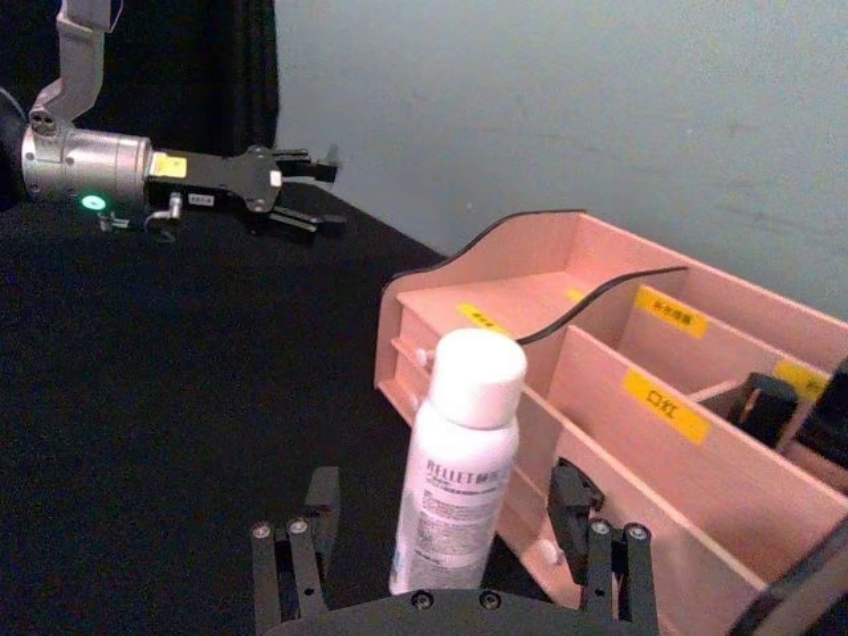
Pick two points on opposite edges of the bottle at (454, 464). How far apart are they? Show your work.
True span ≈ 4.1 cm
Opposite edges: (409, 457), (510, 473)
Apparent span = √((510 − 409)² + (473 − 457)²) = 102 px
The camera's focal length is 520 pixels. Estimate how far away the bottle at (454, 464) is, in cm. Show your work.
Depth = focal length × true span ÷ apparent span = 520 × 4.1 ÷ 102 = 20.9 cm
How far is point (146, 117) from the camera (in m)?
0.900
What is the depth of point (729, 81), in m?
0.399
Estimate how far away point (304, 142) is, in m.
0.956
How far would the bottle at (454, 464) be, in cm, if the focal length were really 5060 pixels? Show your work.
Depth = focal length × true span ÷ apparent span = 5060 × 4.1 ÷ 102 = 203.4 cm
